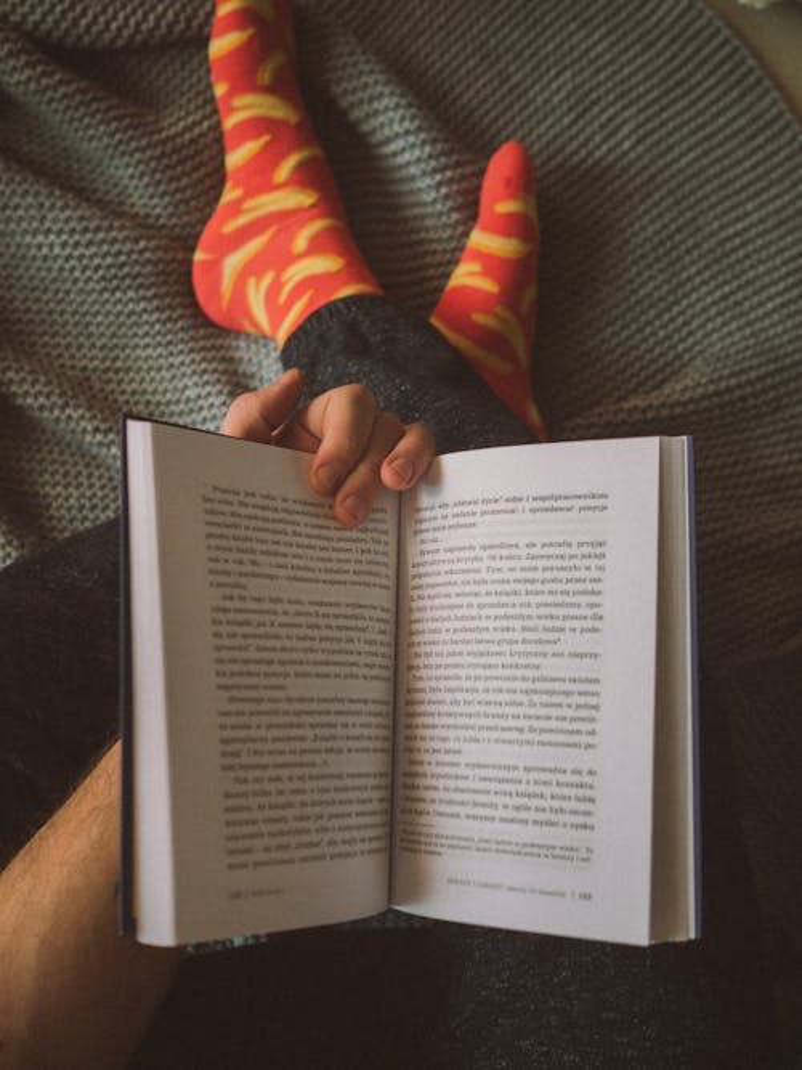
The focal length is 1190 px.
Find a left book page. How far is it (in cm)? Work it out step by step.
Pixel: (249, 693)
Opposite edges: (239, 443), (263, 929)
Span in pixels = sqrt((263 - 239)^2 + (929 - 443)^2) = 487 px
True span: about 20.6 cm
Distance = focal length * true span / span in pixels = 1190 * 20.6 / 487 = 50.3 cm
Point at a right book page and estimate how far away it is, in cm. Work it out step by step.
Pixel: (531, 689)
Opposite edges: (522, 924), (536, 448)
Span in pixels = sqrt((536 - 522)^2 + (924 - 448)^2) = 476 px
True span: about 20.9 cm
Distance = focal length * true span / span in pixels = 1190 * 20.9 / 476 = 52.2 cm
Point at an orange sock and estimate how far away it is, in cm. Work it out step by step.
Pixel: (499, 286)
Opposite edges: (502, 145), (538, 437)
Span in pixels = sqrt((538 - 502)^2 + (437 - 145)^2) = 294 px
True span: about 20.1 cm
Distance = focal length * true span / span in pixels = 1190 * 20.1 / 294 = 81.4 cm
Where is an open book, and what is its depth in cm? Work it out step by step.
Pixel: (411, 693)
Opposite edges: (127, 689), (690, 698)
Span in pixels = sqrt((690 - 127)^2 + (698 - 689)^2) = 563 px
True span: about 24.4 cm
Distance = focal length * true span / span in pixels = 1190 * 24.4 / 563 = 51.6 cm
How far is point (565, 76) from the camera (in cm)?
86.6
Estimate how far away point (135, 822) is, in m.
0.477
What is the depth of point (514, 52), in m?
0.872
